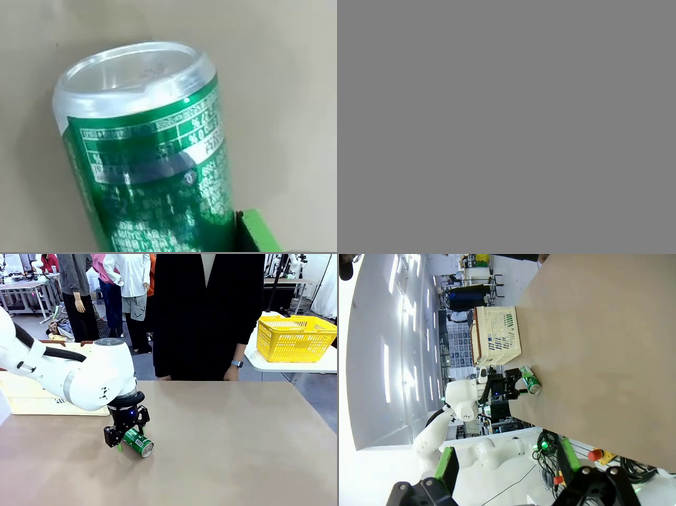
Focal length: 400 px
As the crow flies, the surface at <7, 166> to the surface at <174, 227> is 3 inches.
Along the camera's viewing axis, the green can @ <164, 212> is 5 inches out.
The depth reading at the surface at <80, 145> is 4 inches.
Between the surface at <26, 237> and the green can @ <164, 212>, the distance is 3 inches.
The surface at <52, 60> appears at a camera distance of 6 inches.
